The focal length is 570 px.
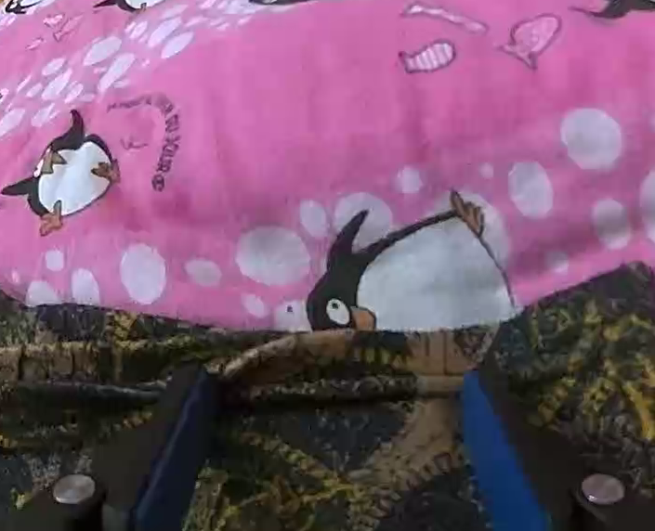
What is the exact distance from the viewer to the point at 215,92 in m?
0.156

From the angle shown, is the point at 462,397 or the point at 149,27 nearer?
the point at 462,397

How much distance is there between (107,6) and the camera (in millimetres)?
252

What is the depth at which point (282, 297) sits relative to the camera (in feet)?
0.435

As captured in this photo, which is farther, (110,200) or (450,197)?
(110,200)

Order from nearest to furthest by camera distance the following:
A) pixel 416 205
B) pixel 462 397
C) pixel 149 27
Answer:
pixel 462 397 → pixel 416 205 → pixel 149 27

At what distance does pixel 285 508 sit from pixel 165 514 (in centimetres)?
3.2

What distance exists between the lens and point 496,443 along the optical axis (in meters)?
0.088

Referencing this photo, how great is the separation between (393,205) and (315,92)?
0.038m

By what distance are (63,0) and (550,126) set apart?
0.290 meters

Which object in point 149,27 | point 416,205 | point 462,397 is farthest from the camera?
point 149,27

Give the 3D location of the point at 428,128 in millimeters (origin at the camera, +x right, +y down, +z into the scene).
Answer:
(23, -32, 128)

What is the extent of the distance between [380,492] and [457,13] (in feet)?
0.396

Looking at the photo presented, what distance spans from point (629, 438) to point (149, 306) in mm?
111

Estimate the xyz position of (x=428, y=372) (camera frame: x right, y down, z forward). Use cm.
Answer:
(2.0, 2.2, 11.1)

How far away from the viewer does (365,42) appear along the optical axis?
0.143 metres

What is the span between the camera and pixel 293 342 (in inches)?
4.58

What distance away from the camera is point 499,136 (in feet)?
0.397

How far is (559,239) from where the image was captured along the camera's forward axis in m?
0.116

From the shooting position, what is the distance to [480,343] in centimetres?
11.0

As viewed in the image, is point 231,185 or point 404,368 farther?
point 231,185

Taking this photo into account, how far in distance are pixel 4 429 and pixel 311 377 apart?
0.278 feet

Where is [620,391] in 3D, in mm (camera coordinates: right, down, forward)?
(52, 23, 90)
